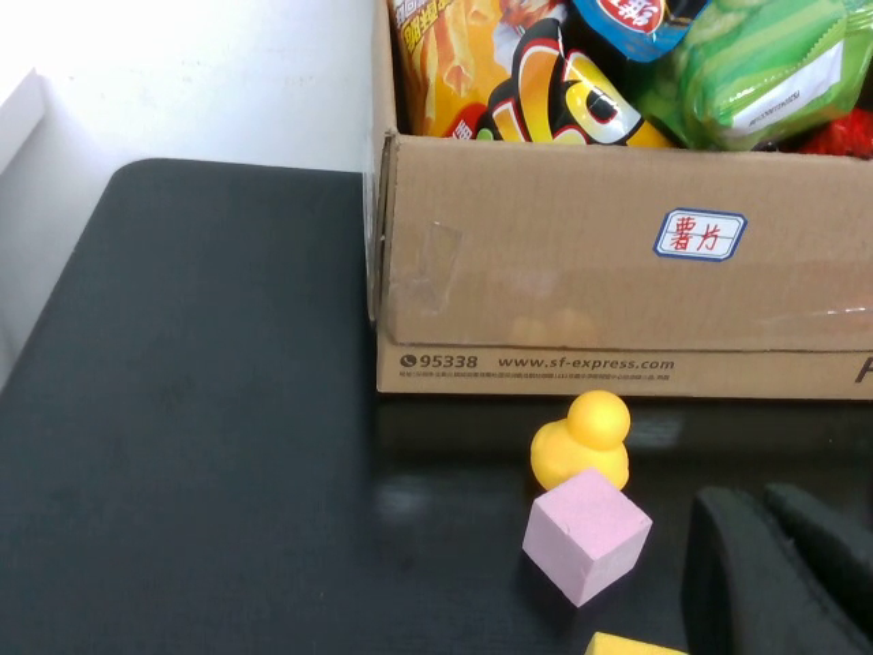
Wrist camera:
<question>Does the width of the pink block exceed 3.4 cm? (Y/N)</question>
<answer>Y</answer>
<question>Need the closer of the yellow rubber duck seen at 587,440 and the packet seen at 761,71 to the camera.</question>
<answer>packet</answer>
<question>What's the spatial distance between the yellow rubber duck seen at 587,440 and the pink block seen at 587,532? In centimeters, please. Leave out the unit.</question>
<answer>5.9</answer>
